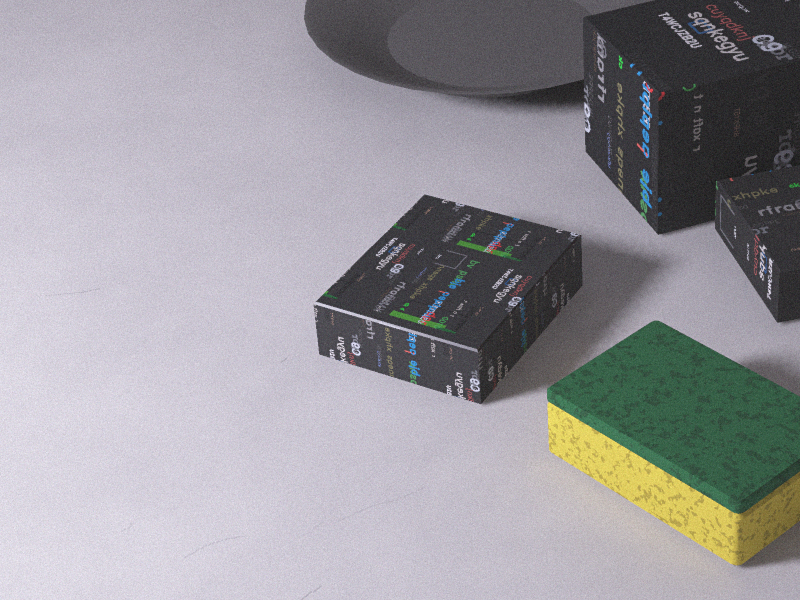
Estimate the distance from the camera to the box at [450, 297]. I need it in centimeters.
83.4 cm
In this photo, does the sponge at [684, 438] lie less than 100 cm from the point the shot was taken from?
yes
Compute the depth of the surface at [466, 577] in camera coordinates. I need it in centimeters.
74.0 cm
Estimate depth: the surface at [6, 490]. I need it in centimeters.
79.7 cm
